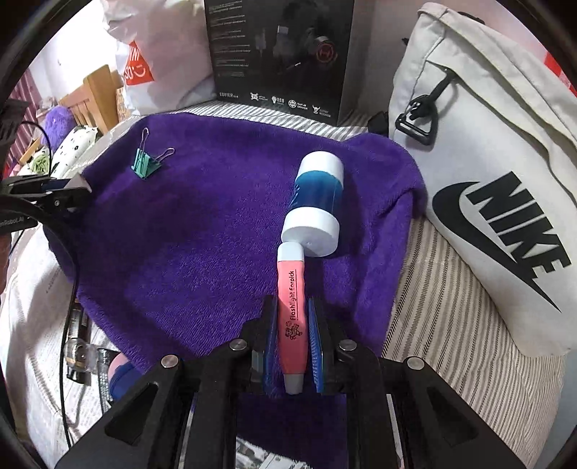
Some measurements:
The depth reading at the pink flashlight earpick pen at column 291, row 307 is 11.7 centimetres.
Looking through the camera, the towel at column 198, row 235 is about 15.9 centimetres away.
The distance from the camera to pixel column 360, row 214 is 16.5 centimetres.
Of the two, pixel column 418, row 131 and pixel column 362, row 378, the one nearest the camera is pixel column 362, row 378.
